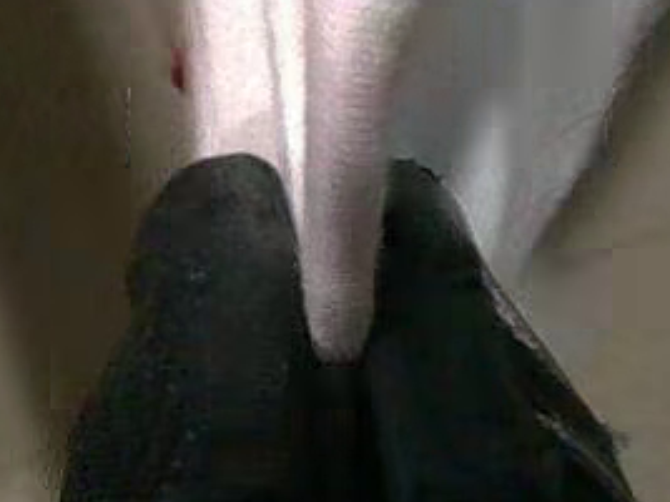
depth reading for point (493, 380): 0.063 m
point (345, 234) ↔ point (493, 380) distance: 0.013 m
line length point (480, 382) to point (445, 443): 0.004 m
